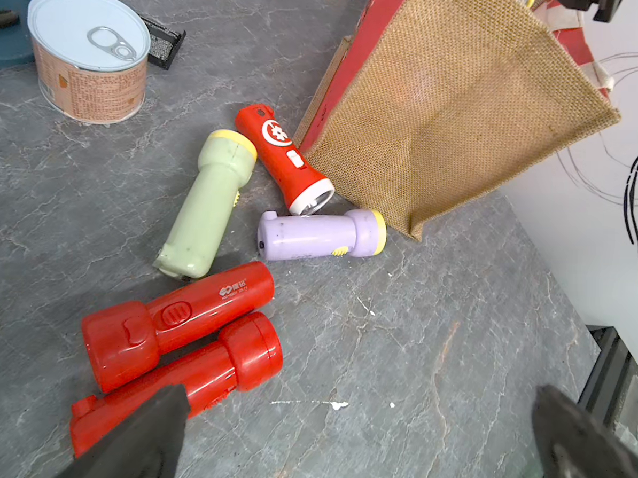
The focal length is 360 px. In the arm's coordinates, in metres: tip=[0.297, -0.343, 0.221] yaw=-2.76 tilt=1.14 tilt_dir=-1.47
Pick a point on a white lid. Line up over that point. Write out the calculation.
White lid: pixel (88, 52)
Going straight down, the gripper lands at: (200, 432)
Error right in the image: about -0.140 m
Error up in the image: about 0.216 m
Image right, in the arm's axes = (cos(yaw), sin(yaw)) = (cos(-2.76), sin(-2.76)) = (-0.928, -0.372)
Image up, in the arm's axes = (-sin(yaw), cos(yaw)) = (0.372, -0.928)
Move = error right * image right + error up * image up = -0.140 * (-0.928, -0.372) + 0.216 * (0.372, -0.928) = (0.210, -0.148) m
Target = tip + move = (0.297, -0.343) + (0.210, -0.148) = (0.507, -0.491) m
Length of the move = sqrt(0.210^2 + (-0.148)^2) = 0.257 m
Already lined up (within 0.02 m)? 0.257 >= 0.02, so no
